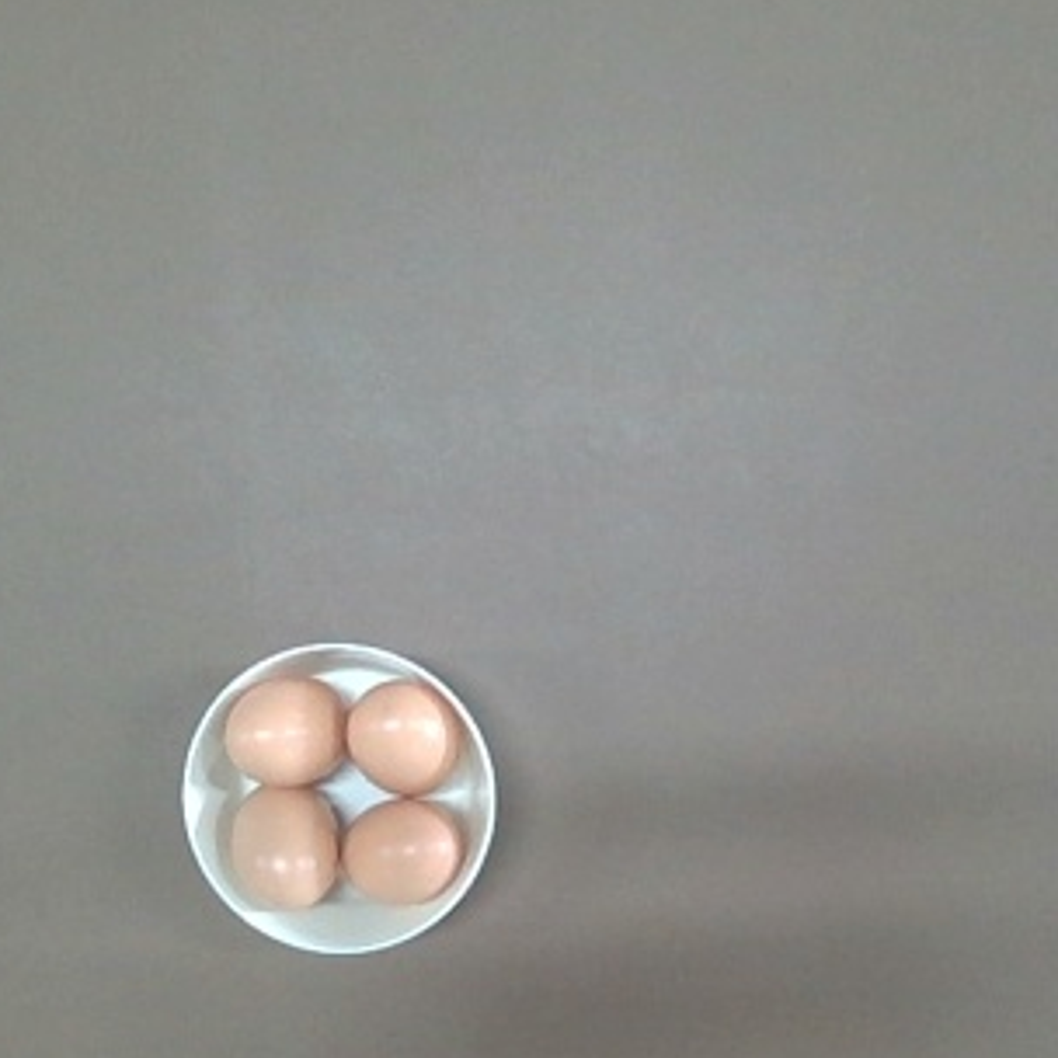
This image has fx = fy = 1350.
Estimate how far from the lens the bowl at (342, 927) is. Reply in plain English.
Depth: 52.1cm.
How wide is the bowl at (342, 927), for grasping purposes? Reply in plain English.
I'd estimate 11.8cm.
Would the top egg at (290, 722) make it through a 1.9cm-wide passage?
No.
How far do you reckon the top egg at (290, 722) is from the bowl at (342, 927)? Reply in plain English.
Roughly 8.3cm in a straight line.
